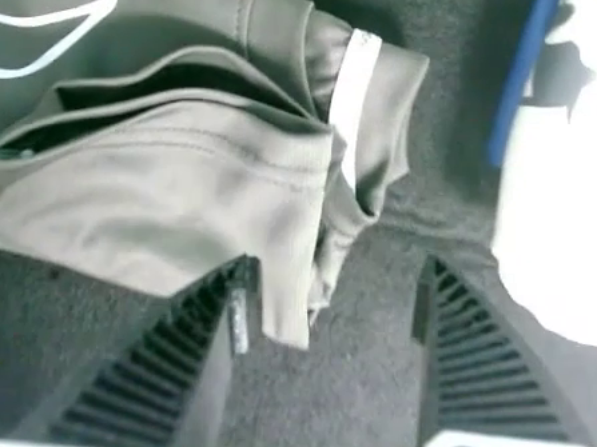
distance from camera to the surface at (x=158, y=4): 19.9 centimetres
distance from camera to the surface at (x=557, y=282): 20.4 centimetres
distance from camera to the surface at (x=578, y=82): 19.3 centimetres
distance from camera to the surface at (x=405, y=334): 26.4 centimetres
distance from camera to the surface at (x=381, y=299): 25.9 centimetres
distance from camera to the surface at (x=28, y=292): 25.0 centimetres
